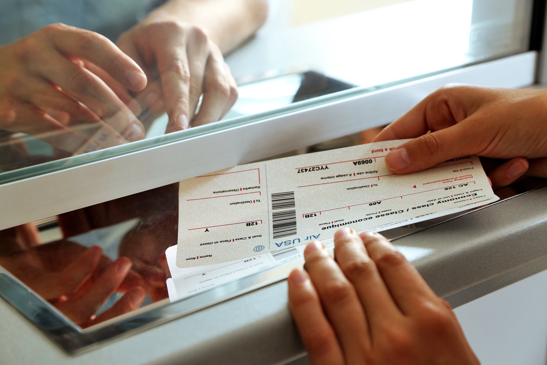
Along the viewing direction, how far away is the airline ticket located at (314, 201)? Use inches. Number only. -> 12.5
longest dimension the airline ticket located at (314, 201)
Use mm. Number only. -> 185
